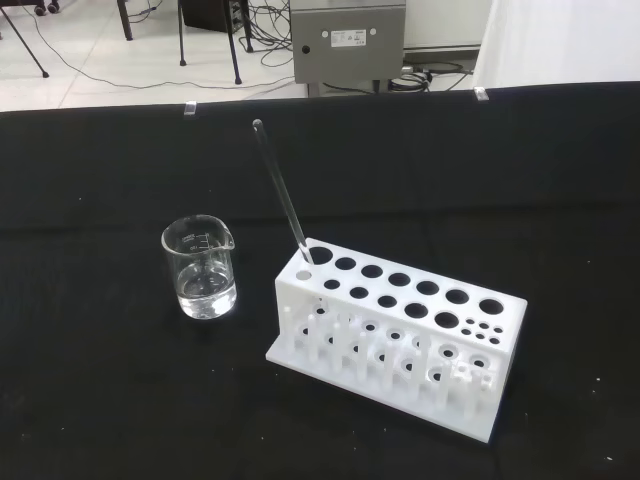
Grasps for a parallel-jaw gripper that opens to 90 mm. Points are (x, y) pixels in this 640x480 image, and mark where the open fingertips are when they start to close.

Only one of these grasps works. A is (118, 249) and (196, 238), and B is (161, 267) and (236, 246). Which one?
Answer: B

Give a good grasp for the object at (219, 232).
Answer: [[156, 263], [241, 246]]

